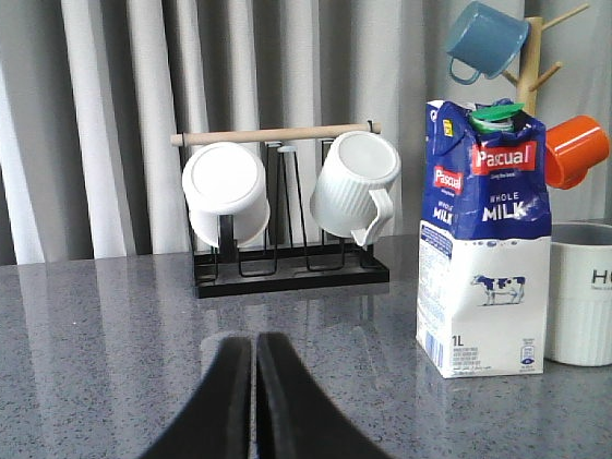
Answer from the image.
Input: In this image, is the milk narrower than 20 centimetres?
Output: Yes
Input: The length of the milk is what in cm?
Output: 19.7
Input: Depth of the milk from the viewer in cm?
Output: 36.8
